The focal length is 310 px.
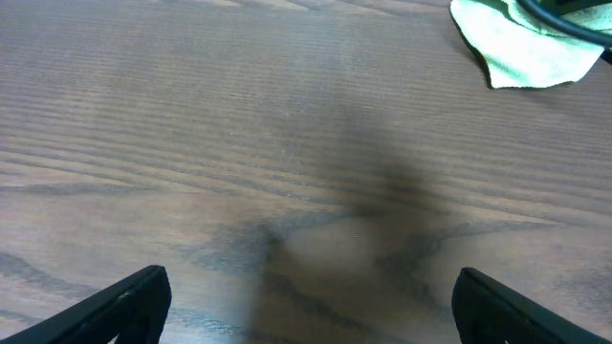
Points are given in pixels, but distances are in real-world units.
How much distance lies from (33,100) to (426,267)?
30.2cm

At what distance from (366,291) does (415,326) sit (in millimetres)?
30

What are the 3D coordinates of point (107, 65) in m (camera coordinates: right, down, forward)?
(-0.162, -0.087, 0.249)

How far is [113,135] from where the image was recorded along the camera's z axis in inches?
8.65

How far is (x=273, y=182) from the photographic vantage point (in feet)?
0.66

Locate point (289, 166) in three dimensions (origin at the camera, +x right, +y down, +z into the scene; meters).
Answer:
(-0.013, -0.004, 0.207)

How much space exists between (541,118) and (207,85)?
0.25 meters

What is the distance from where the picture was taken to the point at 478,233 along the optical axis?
7.30 inches

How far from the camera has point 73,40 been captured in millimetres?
262

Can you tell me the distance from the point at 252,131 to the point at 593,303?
8.85 inches

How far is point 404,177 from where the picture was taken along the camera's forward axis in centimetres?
20.2

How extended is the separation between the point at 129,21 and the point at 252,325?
272mm

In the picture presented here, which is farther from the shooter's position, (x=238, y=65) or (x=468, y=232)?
(x=238, y=65)

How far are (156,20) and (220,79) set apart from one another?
0.10m

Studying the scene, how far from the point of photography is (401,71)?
0.793ft

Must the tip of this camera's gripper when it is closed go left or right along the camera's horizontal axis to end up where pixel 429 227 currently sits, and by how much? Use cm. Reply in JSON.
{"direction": "right", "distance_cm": 7.5}

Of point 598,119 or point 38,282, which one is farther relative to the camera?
point 598,119

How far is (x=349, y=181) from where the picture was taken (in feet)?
0.66

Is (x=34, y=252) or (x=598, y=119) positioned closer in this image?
(x=34, y=252)

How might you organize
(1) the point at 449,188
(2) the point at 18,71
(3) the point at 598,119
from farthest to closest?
(2) the point at 18,71, (3) the point at 598,119, (1) the point at 449,188

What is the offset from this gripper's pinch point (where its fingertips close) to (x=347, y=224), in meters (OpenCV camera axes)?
(0.025, -0.002, 0.094)

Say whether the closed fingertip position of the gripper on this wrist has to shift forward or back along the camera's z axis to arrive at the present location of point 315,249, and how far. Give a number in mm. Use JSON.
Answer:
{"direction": "forward", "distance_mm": 88}

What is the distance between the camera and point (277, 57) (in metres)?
0.25

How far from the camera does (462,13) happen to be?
0.880 ft

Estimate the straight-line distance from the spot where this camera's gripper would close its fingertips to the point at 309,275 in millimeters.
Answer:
85

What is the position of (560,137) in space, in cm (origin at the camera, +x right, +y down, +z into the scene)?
(17.6, -2.5, 21.4)

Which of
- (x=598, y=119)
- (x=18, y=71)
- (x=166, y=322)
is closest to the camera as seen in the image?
(x=166, y=322)
